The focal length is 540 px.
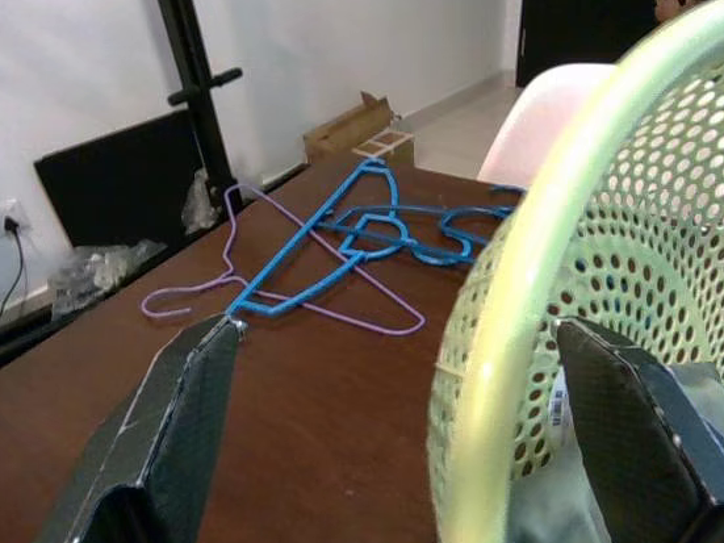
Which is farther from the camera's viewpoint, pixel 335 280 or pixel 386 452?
pixel 335 280

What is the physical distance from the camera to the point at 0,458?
0.397 m

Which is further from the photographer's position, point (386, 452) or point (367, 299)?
point (367, 299)

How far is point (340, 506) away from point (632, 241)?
230mm

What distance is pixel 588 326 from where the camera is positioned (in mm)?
106

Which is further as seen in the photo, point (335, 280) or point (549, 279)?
point (335, 280)

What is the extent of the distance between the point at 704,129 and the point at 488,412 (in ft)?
0.531

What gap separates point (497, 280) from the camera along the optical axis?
11.0 cm

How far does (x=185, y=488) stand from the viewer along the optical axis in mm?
76

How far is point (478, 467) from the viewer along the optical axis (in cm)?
9.9

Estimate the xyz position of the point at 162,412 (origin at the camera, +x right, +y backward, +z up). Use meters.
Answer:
(-0.028, -0.074, -0.020)

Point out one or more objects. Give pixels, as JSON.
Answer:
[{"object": "green mesh basket", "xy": [568, 255]}]

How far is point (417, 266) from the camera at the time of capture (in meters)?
0.537

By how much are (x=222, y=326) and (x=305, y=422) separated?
30.1 cm

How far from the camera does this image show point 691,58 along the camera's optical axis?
13.2 cm

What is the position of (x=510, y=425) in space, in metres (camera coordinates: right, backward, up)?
(0.028, -0.100, -0.029)

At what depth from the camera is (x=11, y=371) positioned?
0.478m
